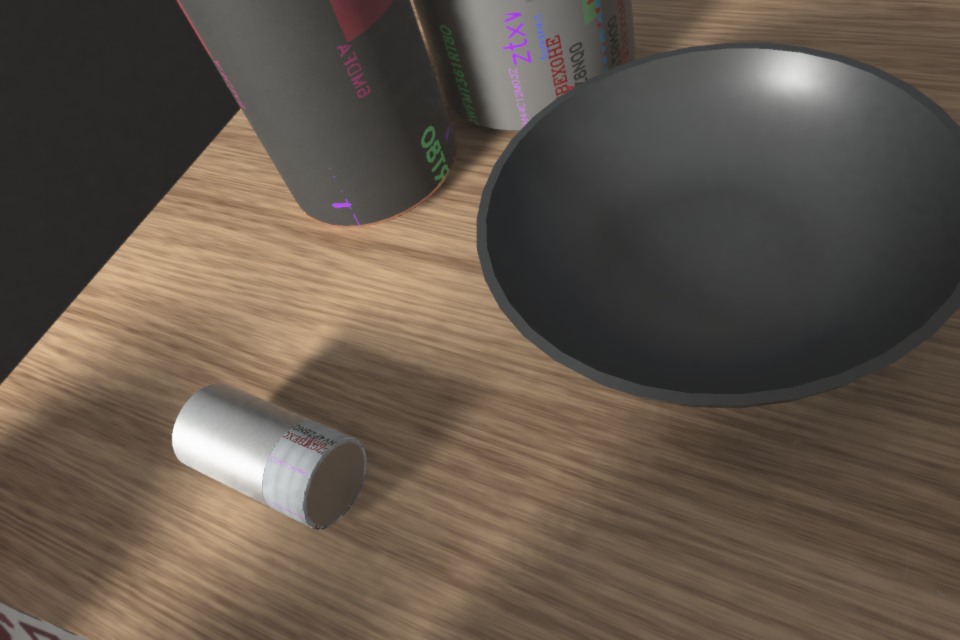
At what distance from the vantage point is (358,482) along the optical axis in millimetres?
218

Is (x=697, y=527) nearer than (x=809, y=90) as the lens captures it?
Yes

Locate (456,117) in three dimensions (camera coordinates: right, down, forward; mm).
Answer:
(-9, -81, 311)

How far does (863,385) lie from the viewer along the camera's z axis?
205 mm

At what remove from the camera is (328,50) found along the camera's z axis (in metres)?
0.225

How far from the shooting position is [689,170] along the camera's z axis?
25.8 cm

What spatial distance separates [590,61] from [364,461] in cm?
15.7

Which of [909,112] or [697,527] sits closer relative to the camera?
[697,527]

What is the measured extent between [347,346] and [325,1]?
10.4cm

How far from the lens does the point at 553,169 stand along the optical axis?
0.832 feet

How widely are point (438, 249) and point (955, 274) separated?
15.4cm

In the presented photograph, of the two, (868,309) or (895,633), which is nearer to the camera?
(895,633)

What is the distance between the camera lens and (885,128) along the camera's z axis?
8.92 inches

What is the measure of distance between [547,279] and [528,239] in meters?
0.015

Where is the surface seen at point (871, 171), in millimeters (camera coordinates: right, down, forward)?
(116, -44, 229)

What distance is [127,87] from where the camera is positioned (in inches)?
19.13

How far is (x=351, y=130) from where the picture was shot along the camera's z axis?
0.809ft

